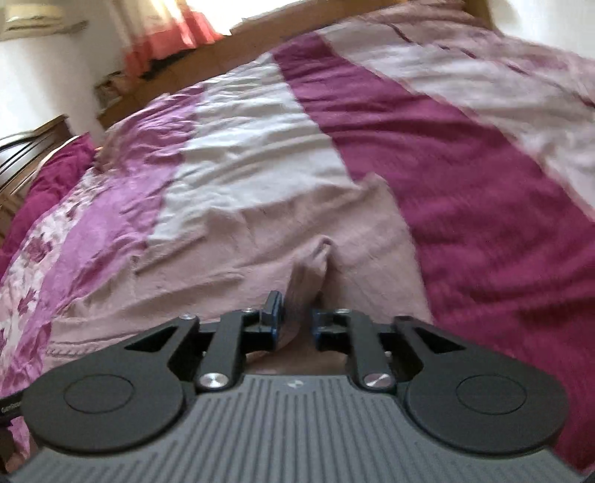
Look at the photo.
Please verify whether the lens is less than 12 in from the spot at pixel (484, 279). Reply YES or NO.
YES
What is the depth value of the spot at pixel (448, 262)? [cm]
17.5 cm
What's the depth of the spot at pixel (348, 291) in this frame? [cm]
17.7 cm
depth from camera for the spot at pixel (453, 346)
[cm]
6.7 cm
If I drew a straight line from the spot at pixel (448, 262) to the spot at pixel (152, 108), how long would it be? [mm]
1201 mm
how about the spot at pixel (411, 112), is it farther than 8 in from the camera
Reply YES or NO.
YES
